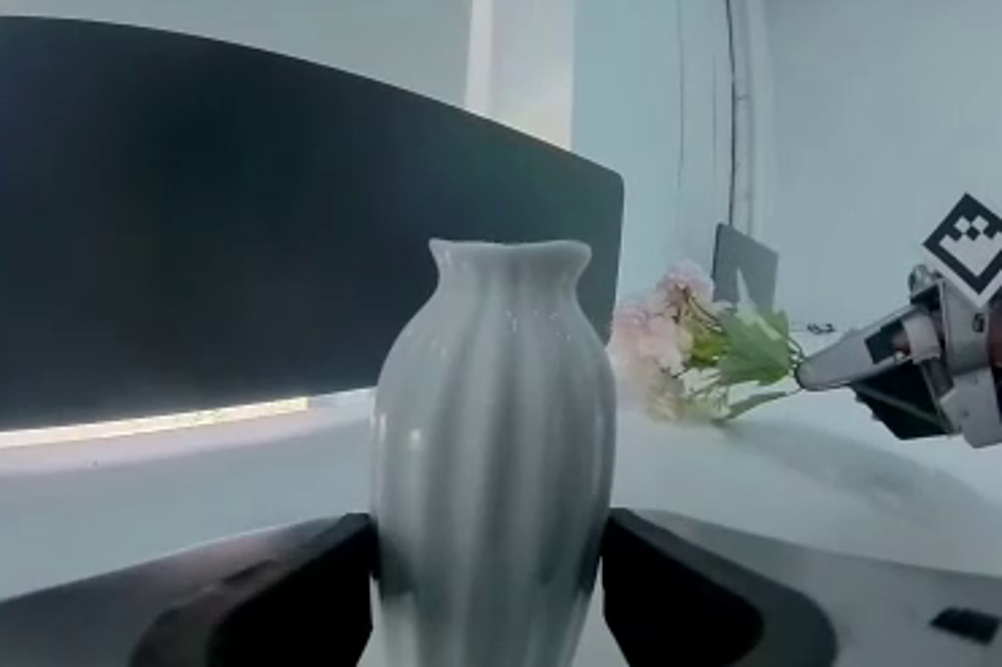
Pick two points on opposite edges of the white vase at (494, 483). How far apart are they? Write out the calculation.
True span ≈ 4.6 cm
Edge pixels: (374, 483), (609, 483)
Span in the image = 609 − 374 = 235 px
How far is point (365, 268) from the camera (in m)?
0.287
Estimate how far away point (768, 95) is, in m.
1.265
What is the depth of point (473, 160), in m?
0.337
